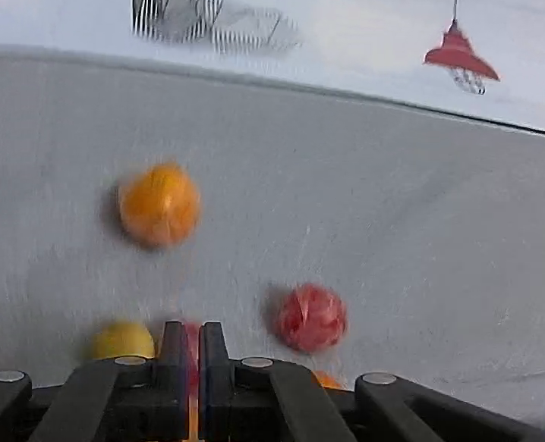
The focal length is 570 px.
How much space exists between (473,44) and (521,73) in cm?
5.7

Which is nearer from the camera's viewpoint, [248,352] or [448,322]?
[248,352]

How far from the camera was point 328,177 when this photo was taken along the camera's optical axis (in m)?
0.339

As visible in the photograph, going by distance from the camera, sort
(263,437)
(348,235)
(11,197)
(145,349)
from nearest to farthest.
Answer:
(263,437)
(145,349)
(11,197)
(348,235)

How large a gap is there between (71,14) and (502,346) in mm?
347

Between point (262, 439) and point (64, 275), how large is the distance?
0.175 meters

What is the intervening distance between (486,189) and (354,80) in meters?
0.123

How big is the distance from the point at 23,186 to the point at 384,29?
30.9 centimetres

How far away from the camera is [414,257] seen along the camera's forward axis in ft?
1.068

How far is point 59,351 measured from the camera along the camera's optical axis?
0.751ft

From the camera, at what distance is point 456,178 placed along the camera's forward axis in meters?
0.376

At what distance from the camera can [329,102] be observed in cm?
37.7

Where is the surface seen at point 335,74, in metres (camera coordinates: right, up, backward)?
(0.046, 0.104, -0.397)

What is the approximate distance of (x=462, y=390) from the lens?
286 millimetres

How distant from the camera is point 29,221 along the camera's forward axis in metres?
0.258

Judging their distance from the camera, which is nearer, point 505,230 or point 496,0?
point 505,230

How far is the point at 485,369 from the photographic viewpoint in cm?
29.8

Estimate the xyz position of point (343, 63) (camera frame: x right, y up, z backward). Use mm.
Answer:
(54, 116, -407)

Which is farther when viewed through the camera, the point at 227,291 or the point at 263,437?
the point at 227,291

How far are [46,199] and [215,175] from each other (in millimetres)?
94

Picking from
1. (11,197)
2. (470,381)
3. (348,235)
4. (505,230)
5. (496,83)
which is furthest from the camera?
(496,83)

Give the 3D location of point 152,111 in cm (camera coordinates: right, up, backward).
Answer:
(-7.0, 6.5, -32.5)

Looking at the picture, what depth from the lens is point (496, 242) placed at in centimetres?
35.4
